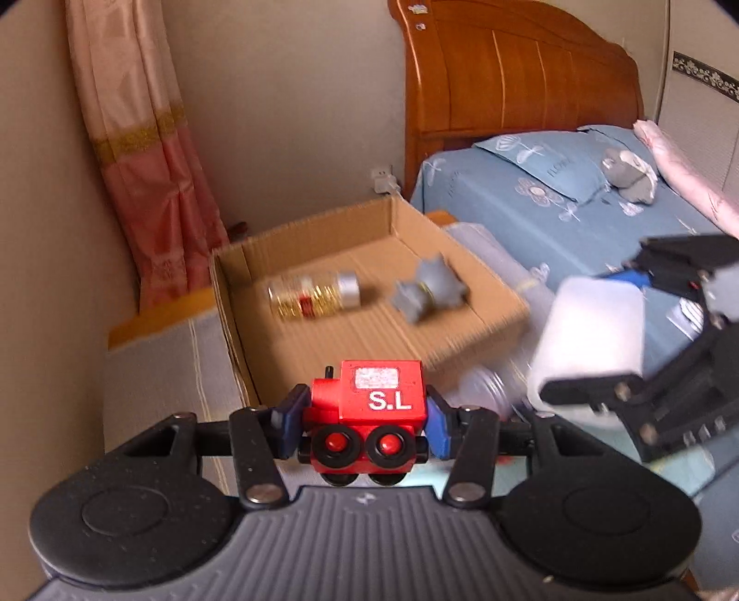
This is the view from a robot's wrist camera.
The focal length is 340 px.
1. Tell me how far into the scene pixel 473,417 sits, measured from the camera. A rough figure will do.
Around 10 centimeters.
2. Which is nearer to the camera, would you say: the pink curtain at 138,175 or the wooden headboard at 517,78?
The pink curtain.
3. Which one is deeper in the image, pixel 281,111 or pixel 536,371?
Pixel 281,111.
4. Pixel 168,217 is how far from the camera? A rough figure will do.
Around 67 centimeters.
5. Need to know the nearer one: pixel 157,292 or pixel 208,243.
Pixel 157,292.
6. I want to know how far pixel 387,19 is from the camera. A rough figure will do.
Around 82 centimeters.
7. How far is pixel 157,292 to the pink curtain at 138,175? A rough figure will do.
Around 27 centimeters.
